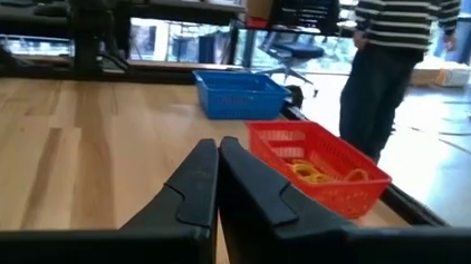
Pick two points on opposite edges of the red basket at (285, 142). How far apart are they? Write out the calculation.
Actual size ~ 16.3 cm
Edges: (260, 121), (374, 202)
Size in pixels = sqrt((374 - 260)**2 + (202 - 121)**2) = 140 px
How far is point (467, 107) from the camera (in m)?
3.790
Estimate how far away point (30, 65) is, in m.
0.711
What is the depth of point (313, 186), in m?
0.351
